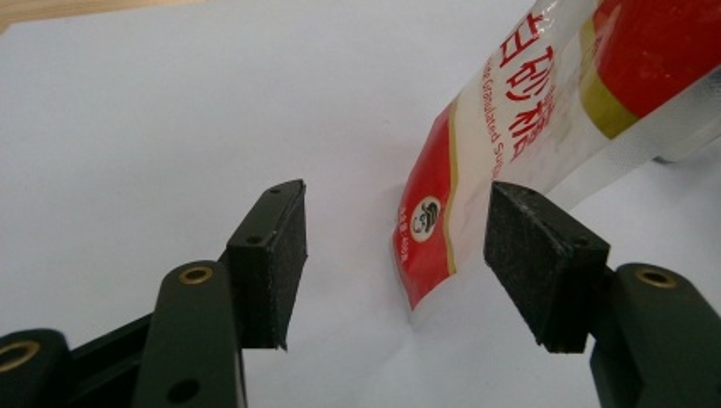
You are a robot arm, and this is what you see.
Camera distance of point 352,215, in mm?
213
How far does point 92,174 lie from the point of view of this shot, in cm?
19.2
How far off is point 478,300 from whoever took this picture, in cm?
20.3
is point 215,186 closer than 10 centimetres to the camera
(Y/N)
N.
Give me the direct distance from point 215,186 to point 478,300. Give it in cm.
15.8
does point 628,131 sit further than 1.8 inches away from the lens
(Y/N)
Y.
